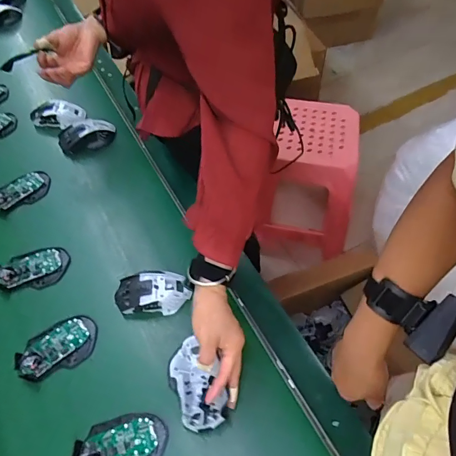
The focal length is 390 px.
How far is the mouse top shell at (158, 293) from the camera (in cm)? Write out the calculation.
Edge pixels: (115, 293), (192, 294)
Physical size ~ 11.9 cm
Size in the image = sqrt((192 - 115)**2 + (294 - 293)**2) = 77 px
Depth = focal length * physical size / size in the image = 390 * 11.9 / 77 = 60.3 cm
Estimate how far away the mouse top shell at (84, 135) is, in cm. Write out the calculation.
Edge pixels: (58, 141), (116, 129)
Physical size ~ 12.2 cm
Size in the image = sqrt((116 - 58)**2 + (141 - 129)**2) = 59 px
Depth = focal length * physical size / size in the image = 390 * 12.2 / 59 = 80.6 cm
